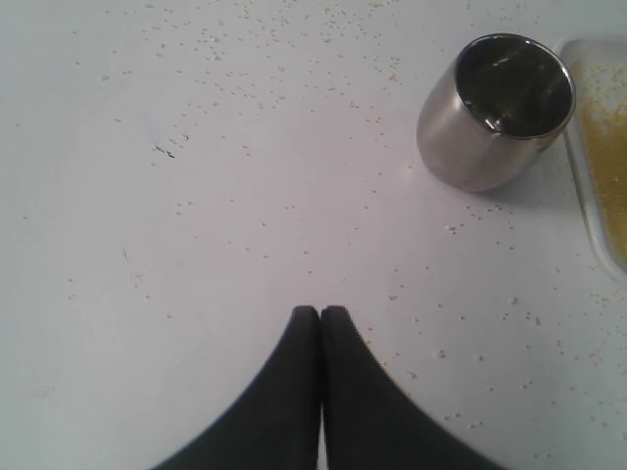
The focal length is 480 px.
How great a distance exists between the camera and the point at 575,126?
0.332m

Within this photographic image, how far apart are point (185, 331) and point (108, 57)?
0.191 metres

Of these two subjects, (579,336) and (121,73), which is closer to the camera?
(579,336)

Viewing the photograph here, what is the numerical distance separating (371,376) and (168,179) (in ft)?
0.777

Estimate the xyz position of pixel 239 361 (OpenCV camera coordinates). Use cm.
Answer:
(-3.9, 7.9, 25.8)

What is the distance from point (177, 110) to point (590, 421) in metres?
0.302

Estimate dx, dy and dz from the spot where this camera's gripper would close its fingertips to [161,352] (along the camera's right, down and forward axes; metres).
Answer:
(-0.081, 0.041, 0.137)

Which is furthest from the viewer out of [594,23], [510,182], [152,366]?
[594,23]

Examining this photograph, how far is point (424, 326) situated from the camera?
0.275 meters

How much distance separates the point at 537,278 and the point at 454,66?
0.137 metres

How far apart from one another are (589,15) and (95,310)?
40.9 cm

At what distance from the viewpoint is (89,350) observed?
0.253 m

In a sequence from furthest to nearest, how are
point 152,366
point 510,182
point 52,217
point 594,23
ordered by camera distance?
1. point 594,23
2. point 510,182
3. point 52,217
4. point 152,366

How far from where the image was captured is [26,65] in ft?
1.031

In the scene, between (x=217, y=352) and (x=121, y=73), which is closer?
(x=217, y=352)

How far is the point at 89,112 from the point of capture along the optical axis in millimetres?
306

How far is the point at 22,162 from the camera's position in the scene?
0.948 ft

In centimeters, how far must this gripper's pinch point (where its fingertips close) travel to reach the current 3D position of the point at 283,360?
3.2

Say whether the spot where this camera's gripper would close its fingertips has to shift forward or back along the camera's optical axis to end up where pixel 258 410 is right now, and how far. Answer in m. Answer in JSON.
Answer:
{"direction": "back", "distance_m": 0.046}

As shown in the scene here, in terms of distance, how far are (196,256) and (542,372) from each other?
205 mm

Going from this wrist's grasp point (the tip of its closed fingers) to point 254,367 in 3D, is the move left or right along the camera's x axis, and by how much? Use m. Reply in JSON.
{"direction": "left", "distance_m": 0.032}

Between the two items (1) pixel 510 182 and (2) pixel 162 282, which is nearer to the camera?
(2) pixel 162 282

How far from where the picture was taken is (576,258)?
300mm

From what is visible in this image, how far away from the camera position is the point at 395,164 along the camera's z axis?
313 millimetres

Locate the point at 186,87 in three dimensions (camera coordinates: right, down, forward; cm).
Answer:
(-8.3, -8.3, 32.0)

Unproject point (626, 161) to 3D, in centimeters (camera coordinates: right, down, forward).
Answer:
(21.1, -3.5, 32.7)

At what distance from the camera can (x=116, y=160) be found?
0.295 meters
